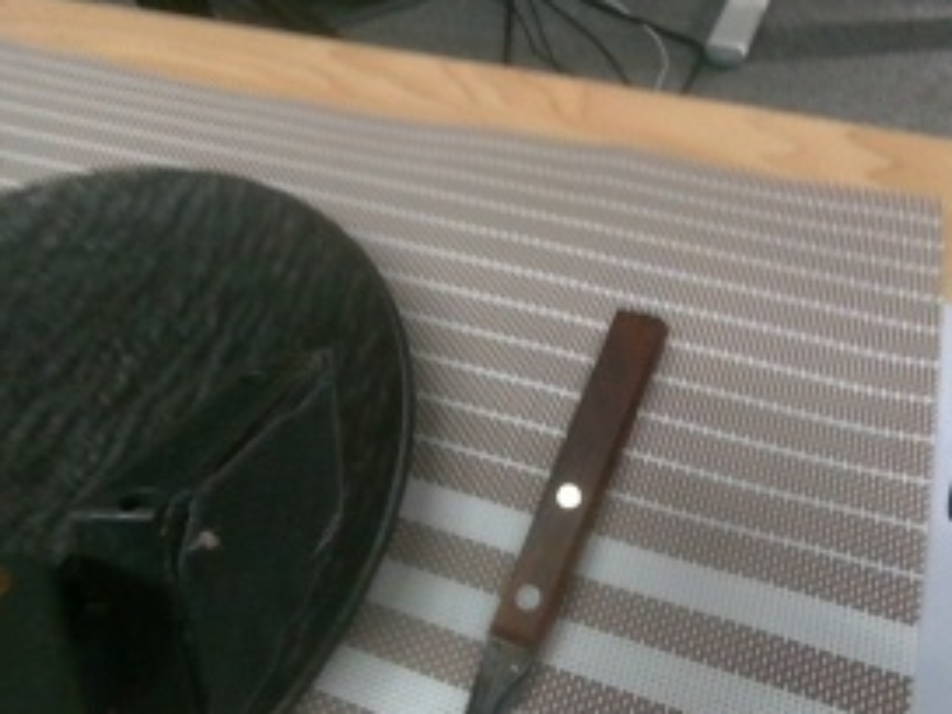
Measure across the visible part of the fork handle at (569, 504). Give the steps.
Real span ≈ 9.5 cm
Edges: (515, 640), (645, 315)
Span in pixels = sqrt((645 - 515)^2 + (640 - 315)^2) = 350 px
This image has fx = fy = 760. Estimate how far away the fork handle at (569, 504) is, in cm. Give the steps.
Depth = focal length * real span / span in pixels = 760 * 9.5 / 350 = 20.6 cm
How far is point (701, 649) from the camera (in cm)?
17.8
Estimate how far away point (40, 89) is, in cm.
32.7
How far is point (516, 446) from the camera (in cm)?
21.1
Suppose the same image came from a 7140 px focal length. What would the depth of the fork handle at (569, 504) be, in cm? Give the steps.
Depth = focal length * real span / span in pixels = 7140 * 9.5 / 350 = 193.8 cm
